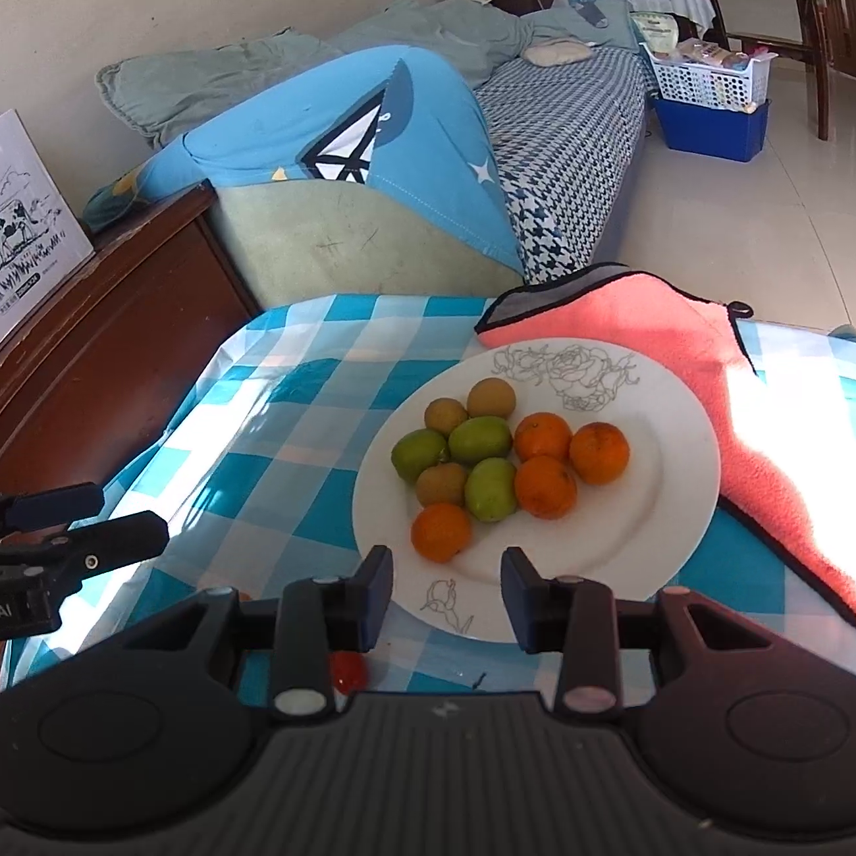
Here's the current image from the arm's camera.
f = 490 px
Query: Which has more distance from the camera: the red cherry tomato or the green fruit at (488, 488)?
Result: green fruit
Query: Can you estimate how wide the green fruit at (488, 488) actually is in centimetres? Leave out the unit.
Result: 2.5
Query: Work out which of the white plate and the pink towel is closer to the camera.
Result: white plate
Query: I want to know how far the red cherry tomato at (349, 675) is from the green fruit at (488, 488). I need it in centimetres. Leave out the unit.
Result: 11.4
